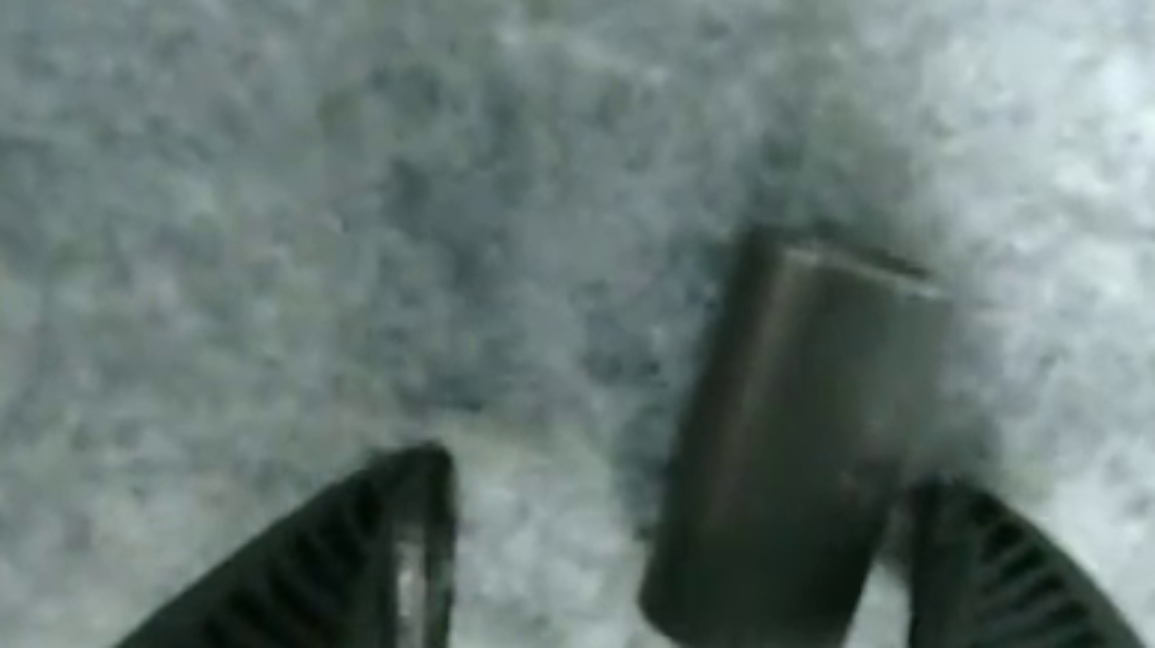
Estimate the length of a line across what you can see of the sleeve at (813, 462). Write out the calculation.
True size ≈ 1.7 cm
Edges: (685, 421), (896, 490)
Size in pixels = √((896 - 685)² + (490 - 421)²) = 222 px
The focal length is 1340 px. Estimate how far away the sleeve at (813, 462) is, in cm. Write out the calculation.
Depth = focal length · true size / size in pixels = 1340 · 1.7 / 222 = 10.3 cm
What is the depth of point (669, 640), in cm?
10.6
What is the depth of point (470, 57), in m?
0.103
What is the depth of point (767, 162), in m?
0.105
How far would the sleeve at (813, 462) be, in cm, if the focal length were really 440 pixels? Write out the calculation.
Depth = focal length · true size / size in pixels = 440 · 1.7 / 222 = 3.4 cm
